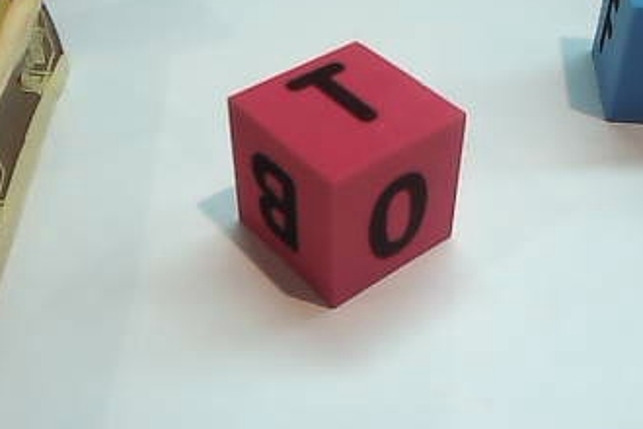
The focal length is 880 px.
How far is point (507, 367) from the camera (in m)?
0.25
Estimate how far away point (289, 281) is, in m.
0.27
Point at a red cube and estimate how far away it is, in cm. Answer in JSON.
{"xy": [347, 151], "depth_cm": 24.4}
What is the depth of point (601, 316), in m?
0.26
